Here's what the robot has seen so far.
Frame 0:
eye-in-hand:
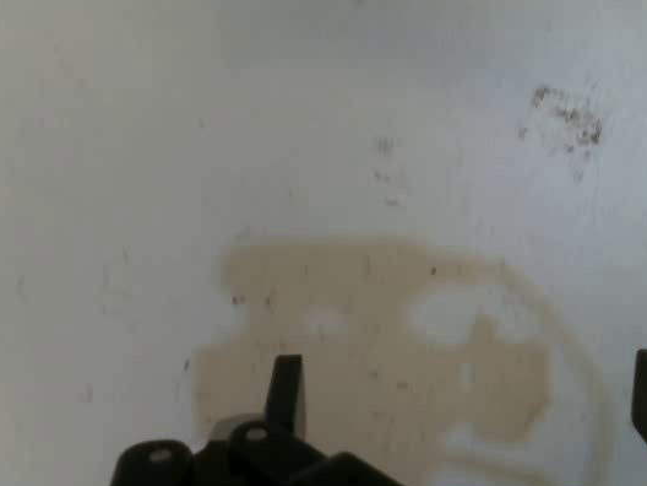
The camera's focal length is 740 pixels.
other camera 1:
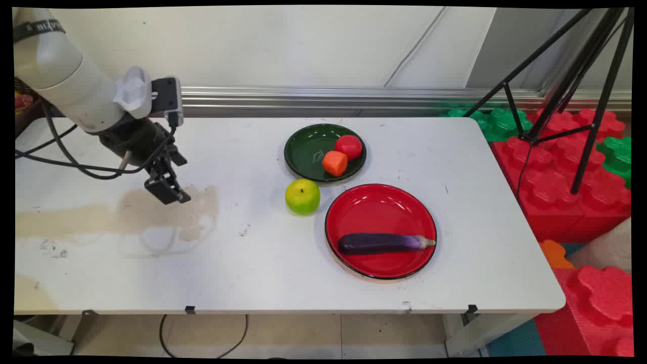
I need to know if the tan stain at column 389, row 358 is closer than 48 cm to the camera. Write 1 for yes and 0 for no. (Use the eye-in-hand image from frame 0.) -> 1
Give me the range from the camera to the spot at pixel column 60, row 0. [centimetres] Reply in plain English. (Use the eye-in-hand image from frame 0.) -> It's roughly 36.3 cm from the lens.
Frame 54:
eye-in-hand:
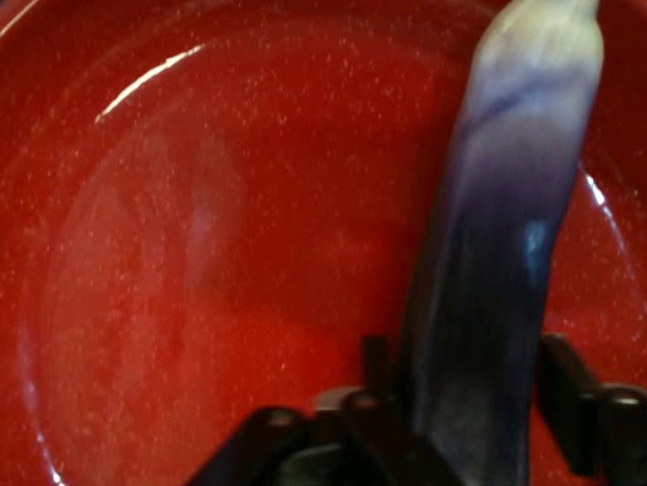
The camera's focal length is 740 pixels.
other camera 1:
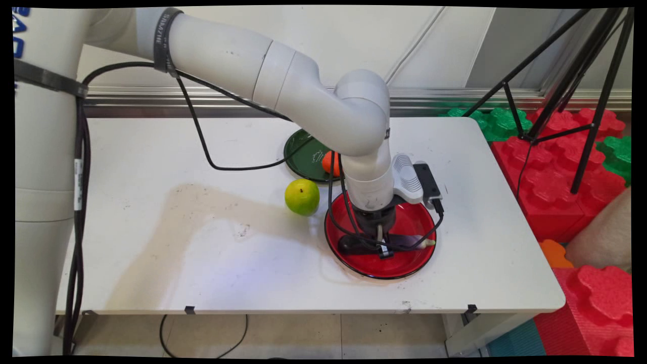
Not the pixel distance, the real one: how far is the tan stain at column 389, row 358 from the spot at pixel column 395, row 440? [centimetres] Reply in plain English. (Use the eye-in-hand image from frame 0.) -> The distance is about 3.9 cm.
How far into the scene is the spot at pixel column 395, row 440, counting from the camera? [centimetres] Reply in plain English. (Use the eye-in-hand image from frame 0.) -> 34.8 cm, roughly.
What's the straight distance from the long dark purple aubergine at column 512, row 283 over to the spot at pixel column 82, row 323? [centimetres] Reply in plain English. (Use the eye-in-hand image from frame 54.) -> It comes to 12.4 cm.
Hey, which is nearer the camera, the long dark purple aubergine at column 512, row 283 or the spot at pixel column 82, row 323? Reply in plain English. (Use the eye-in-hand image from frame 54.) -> The closer one is the long dark purple aubergine at column 512, row 283.
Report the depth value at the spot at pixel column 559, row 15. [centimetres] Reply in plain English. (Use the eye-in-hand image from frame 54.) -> 16.7 cm, roughly.
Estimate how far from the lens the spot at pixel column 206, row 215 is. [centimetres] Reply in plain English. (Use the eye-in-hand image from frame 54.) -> 21.6 cm.
